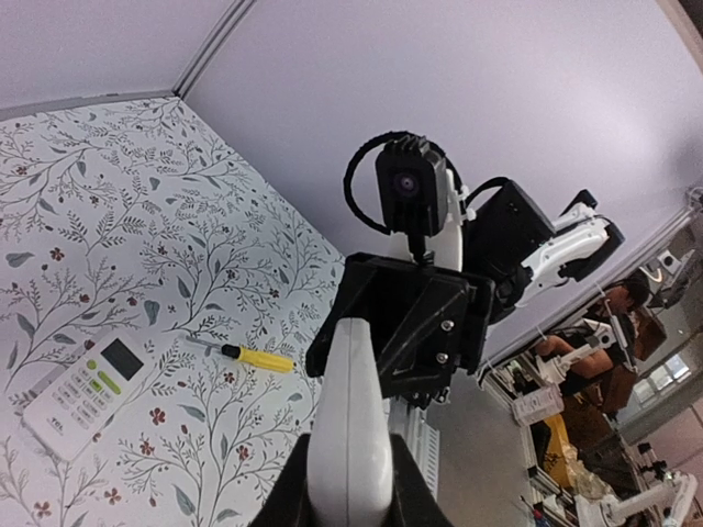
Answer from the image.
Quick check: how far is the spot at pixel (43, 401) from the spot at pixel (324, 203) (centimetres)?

approx. 67.3 centimetres

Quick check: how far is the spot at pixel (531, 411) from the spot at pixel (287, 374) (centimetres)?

approx. 75.2 centimetres

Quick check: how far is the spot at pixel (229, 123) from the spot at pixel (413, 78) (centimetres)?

approx. 41.9 centimetres

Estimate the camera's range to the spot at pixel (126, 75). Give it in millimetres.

approx. 562 millimetres

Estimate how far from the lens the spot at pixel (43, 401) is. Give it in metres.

approx. 0.214 metres

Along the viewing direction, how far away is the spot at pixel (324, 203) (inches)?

approx. 32.1 inches

